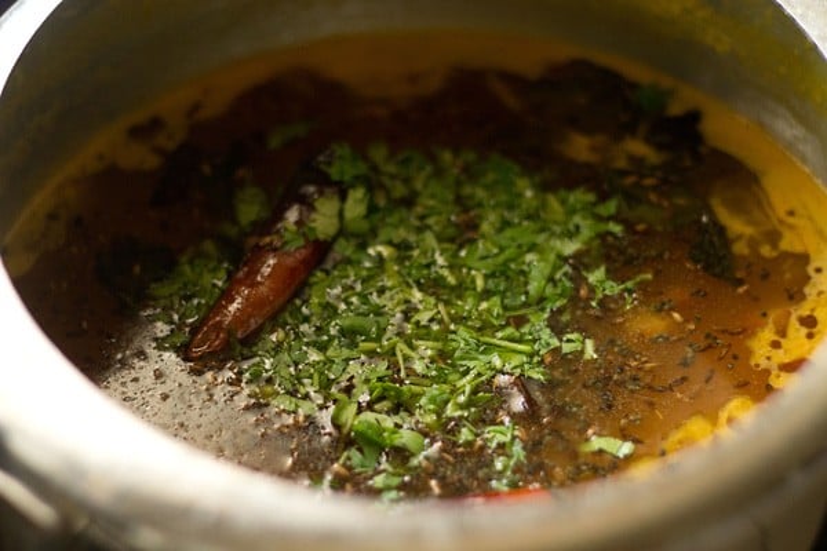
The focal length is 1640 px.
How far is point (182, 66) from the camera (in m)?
0.39
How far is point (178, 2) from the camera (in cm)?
37.9
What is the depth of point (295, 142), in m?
0.39
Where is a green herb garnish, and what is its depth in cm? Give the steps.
Location: (432, 307)
Edges: (327, 418), (545, 186)
Apparent span = sqrt((545 - 327)**2 + (418 - 186)**2) = 318 px
True span ~ 6.8 cm
Depth = focal length * true span / apparent span = 1640 * 6.8 / 318 = 35.1 cm
